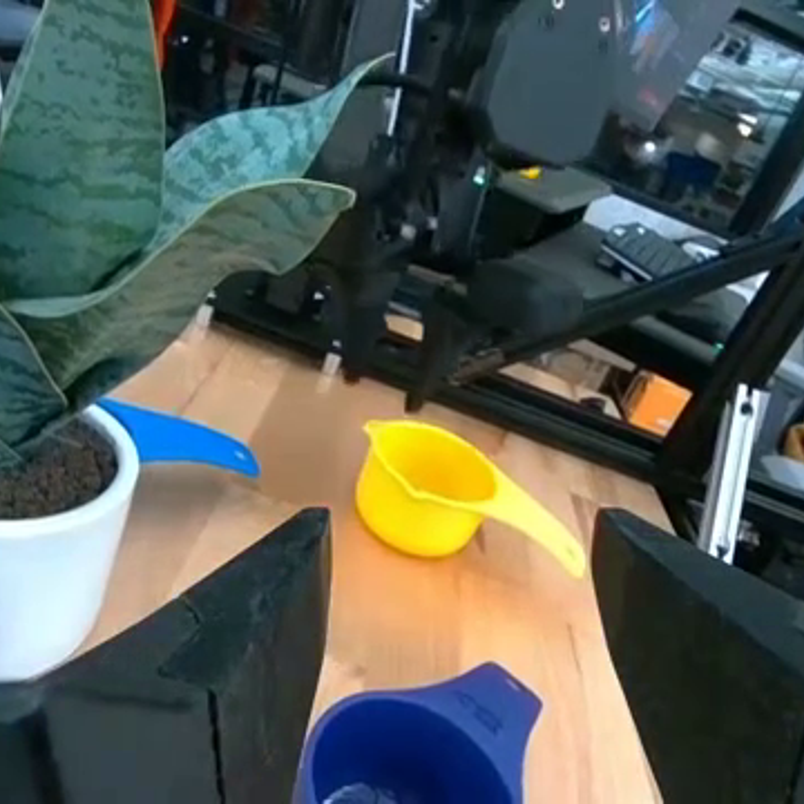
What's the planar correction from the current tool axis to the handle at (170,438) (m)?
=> 0.125 m left; 0.085 m down.
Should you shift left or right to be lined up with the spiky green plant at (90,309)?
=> Left.
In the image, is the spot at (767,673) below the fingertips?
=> Yes.
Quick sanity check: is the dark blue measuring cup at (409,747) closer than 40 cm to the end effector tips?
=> Yes.
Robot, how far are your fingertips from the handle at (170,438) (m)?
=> 0.289 m.
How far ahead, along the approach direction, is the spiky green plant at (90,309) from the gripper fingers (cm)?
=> 9.7 cm.
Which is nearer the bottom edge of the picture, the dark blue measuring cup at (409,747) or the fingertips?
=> The dark blue measuring cup at (409,747).
